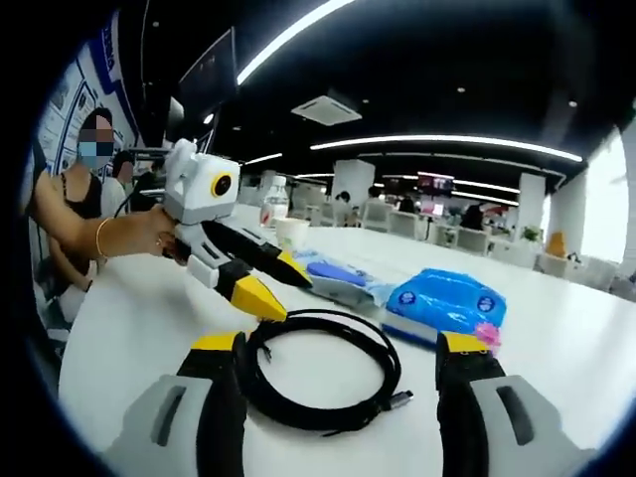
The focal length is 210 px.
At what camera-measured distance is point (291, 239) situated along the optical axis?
1.370ft

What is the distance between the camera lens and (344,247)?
0.633 meters

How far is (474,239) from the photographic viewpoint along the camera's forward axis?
2.189 meters

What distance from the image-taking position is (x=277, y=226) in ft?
1.391

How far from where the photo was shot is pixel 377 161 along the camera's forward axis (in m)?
5.234

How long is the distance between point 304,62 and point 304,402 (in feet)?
10.639

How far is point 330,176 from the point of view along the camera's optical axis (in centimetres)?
537.5

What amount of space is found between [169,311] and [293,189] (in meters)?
5.552

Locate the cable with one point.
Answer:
(318,367)

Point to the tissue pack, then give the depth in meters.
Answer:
[444, 301], 0.194 meters

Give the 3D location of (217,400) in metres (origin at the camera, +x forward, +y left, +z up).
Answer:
(0.050, 0.043, -0.057)

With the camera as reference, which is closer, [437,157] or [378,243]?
[378,243]

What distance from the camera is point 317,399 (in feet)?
0.379

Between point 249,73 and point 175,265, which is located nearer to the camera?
point 175,265

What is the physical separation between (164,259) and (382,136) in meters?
4.865

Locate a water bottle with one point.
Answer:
(269,214)

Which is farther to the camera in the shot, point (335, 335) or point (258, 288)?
point (335, 335)

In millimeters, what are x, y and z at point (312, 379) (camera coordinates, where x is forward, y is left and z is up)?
(136, 19, -105)

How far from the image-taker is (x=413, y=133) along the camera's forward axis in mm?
3981

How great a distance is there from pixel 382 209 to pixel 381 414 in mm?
3036
